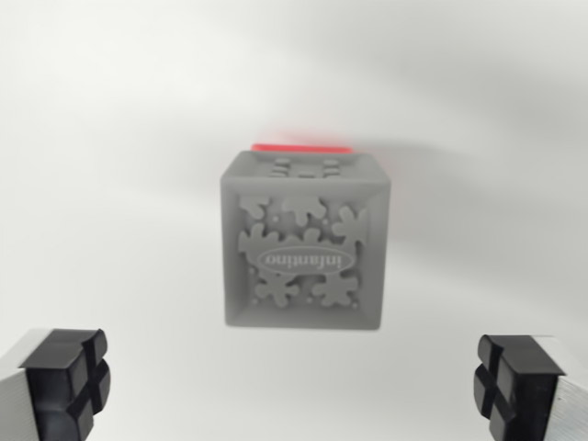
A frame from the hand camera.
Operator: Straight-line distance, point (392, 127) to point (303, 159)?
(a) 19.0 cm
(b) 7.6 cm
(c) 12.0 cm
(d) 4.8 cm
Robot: b
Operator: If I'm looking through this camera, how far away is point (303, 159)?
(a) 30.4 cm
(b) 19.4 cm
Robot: b
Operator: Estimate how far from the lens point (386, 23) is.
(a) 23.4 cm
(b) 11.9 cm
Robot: a
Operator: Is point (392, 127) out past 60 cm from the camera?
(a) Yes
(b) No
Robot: b
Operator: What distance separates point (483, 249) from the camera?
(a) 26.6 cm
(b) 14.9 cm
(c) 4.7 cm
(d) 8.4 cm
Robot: a
